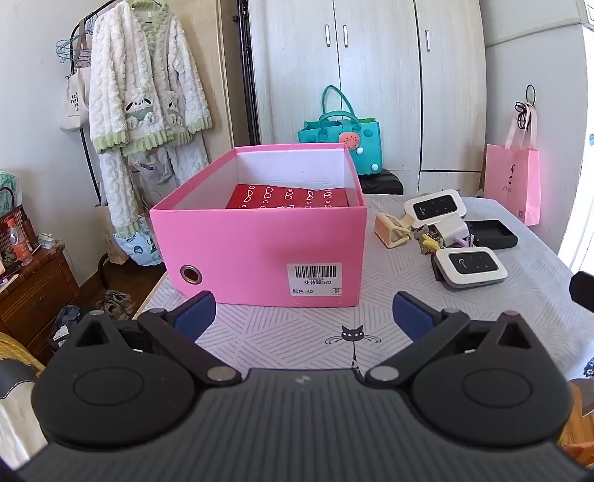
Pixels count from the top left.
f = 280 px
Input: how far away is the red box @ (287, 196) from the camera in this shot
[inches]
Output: Estimated at 18.6 inches.
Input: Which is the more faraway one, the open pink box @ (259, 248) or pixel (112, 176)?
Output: pixel (112, 176)
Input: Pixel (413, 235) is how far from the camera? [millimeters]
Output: About 388 millimeters from the camera.
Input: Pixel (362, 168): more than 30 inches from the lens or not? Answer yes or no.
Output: yes
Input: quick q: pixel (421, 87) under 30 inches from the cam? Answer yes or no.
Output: no
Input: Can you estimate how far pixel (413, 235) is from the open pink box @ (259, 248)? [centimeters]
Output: I get 25.1 centimeters.
